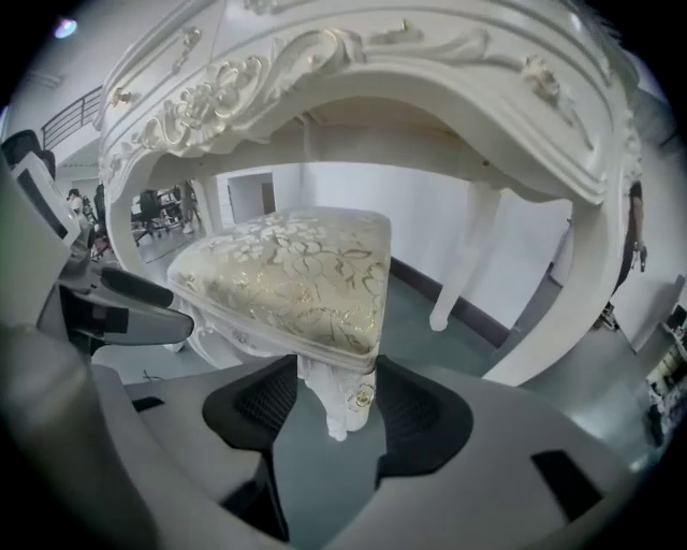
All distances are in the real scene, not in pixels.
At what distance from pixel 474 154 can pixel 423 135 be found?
0.449 ft

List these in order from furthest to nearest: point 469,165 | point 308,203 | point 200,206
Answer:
1. point 308,203
2. point 200,206
3. point 469,165

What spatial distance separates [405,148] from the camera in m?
0.327

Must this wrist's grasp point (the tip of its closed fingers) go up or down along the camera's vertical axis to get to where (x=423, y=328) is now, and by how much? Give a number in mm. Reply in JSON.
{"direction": "down", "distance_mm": 165}

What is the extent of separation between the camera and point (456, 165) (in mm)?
317

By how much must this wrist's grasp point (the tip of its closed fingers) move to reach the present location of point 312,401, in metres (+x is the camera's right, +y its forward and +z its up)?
(-0.075, 0.275, -0.299)

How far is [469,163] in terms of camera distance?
298 mm

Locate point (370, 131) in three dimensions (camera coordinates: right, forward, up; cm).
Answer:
(6.7, 30.9, 33.8)

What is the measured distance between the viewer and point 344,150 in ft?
1.156

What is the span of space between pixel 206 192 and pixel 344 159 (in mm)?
491

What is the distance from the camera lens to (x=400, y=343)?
54.9 cm

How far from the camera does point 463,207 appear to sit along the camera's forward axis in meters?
0.536

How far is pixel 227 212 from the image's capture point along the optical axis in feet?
5.314

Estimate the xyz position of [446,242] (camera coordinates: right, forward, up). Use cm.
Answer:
(45.6, 64.1, 14.2)

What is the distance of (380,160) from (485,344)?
760 millimetres

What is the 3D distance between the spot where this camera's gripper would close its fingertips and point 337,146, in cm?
44.1

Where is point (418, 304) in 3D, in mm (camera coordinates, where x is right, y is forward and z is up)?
(357, 721, -142)

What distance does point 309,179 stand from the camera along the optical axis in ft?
5.144

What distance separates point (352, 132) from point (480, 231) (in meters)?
0.429

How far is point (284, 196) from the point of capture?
5.216ft

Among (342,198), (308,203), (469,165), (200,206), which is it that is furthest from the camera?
(308,203)

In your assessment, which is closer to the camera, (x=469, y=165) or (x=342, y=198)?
(x=469, y=165)

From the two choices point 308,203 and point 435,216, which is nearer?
point 435,216

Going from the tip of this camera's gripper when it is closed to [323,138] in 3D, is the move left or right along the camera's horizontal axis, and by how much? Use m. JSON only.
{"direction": "left", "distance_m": 0.039}

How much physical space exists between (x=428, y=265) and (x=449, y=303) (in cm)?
28.5

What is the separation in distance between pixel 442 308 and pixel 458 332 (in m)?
0.172

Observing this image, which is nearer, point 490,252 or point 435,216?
point 490,252
